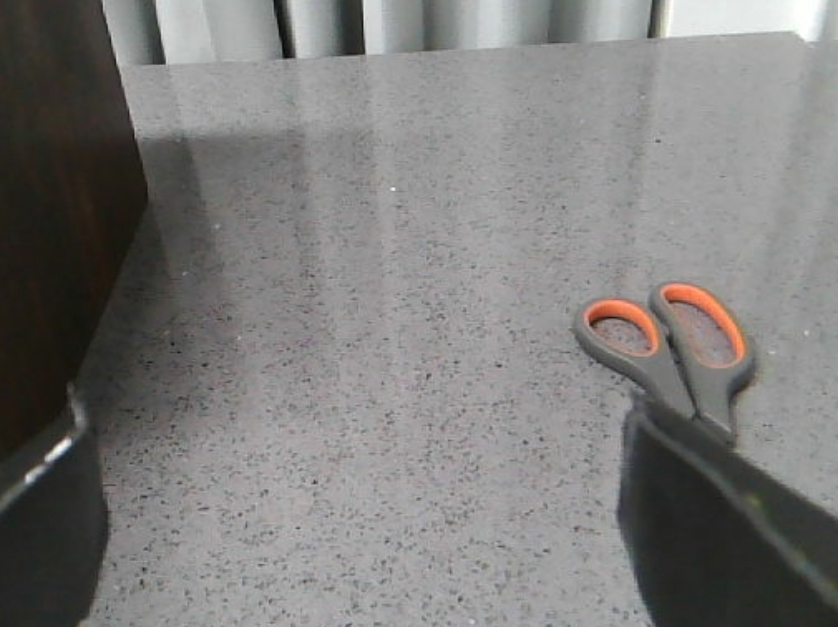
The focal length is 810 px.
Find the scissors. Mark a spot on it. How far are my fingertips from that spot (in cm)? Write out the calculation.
Where the fingertips would meet: at (366, 465), depth ≈ 11.7 cm
Scissors: at (692, 385), depth ≈ 36.3 cm
Forward = object depth - fingertip depth = 36.3 - 11.7 = 24.6 cm
Right of the fingertips ≈ 14.7 cm
Down from the fingertips ≈ 3.1 cm
Distance = √(forward² + right² + down²) = √(24.6² + 14.7² + 3.1²) = 28.8 cm
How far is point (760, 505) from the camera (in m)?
0.085
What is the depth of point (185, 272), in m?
0.480
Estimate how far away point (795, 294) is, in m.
0.424
